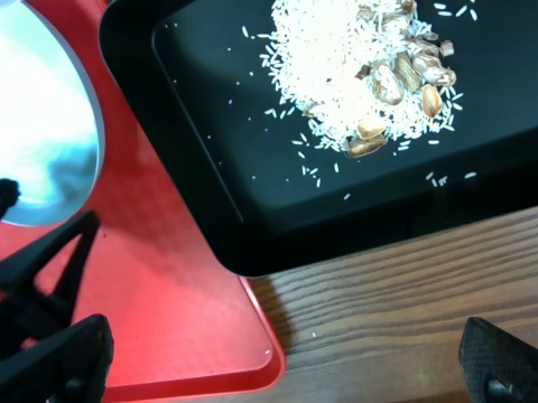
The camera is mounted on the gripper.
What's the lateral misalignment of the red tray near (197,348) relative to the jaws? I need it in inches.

left by 3.4

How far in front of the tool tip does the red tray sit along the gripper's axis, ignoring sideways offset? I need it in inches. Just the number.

7.5

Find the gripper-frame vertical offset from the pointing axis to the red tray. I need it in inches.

down by 8.2

